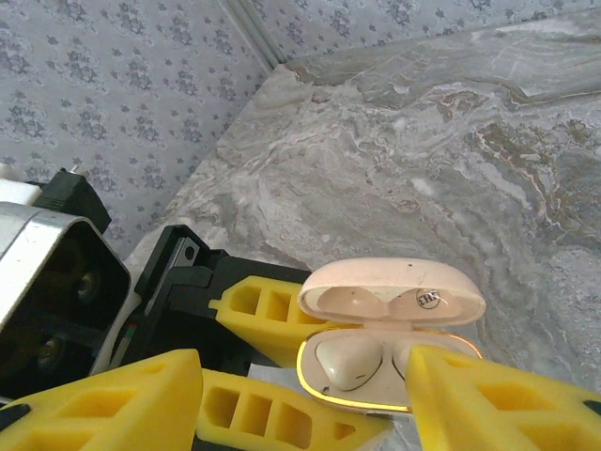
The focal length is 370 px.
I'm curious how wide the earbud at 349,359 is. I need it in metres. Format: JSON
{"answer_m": 0.017}
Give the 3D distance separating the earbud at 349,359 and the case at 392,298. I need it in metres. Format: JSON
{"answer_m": 0.021}
